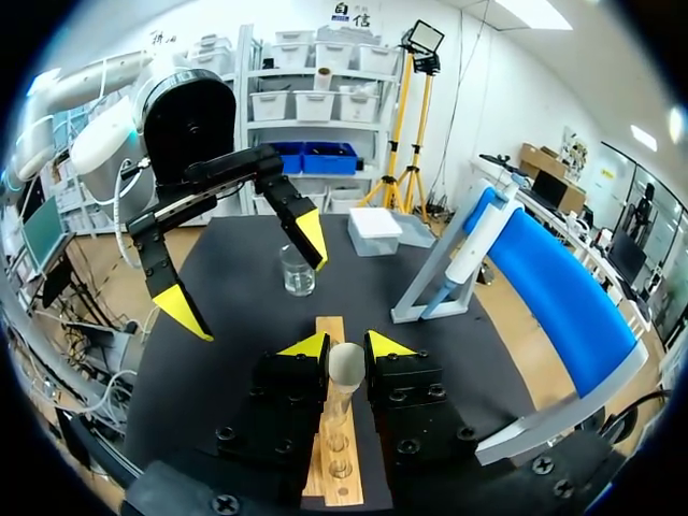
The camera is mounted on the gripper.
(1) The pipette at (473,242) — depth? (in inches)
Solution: 8.8 in from the camera.
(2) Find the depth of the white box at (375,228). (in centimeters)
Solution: Estimated at 52.6 cm.
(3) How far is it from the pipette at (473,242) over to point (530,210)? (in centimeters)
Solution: roughly 315.0 cm
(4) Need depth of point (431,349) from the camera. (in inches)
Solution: 13.7 in from the camera.
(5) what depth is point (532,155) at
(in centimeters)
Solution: 200.7 cm.
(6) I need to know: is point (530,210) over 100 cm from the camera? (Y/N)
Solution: Y
